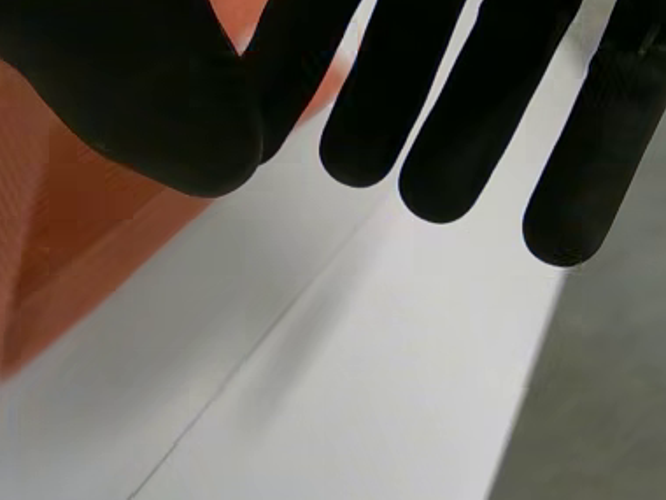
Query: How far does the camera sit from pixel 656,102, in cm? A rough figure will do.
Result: 11cm
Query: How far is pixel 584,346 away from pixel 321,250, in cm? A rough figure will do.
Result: 58cm
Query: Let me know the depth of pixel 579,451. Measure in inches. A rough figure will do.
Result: 34in
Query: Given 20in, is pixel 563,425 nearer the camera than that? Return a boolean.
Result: False
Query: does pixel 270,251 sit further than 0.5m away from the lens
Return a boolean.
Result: False
